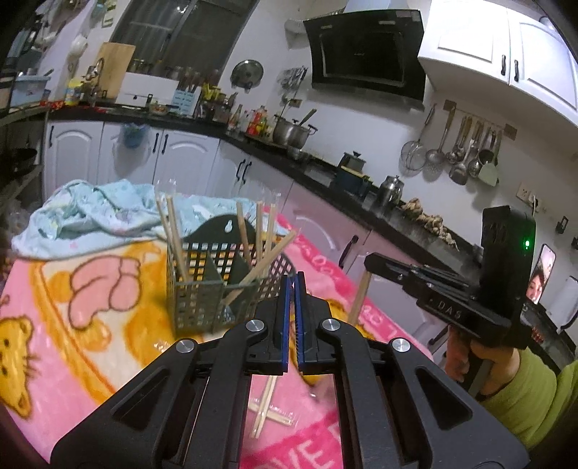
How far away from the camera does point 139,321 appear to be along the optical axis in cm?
24.6

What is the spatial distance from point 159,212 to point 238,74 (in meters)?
1.952

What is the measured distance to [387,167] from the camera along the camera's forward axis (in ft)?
3.672

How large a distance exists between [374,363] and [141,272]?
39.1 cm

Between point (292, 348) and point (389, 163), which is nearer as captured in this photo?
point (292, 348)

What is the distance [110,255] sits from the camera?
1.041ft

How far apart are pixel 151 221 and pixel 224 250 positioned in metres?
0.228

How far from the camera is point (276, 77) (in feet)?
5.921

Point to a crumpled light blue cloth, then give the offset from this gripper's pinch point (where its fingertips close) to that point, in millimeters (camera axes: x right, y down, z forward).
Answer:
(98, 213), offset (-404, -69, 212)

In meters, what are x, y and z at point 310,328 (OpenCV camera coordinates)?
(0.009, 0.039, 0.081)

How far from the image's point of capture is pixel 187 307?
242 mm

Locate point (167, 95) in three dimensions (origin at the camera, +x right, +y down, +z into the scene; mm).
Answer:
(-978, -1085, 1366)

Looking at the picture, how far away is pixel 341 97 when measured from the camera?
132.7cm

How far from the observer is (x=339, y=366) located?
2.48 inches

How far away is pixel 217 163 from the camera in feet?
4.624

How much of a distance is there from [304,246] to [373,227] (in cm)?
21.3

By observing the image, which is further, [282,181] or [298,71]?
[298,71]

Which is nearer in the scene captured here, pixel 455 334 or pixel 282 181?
pixel 455 334

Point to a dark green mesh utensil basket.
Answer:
[202, 285]
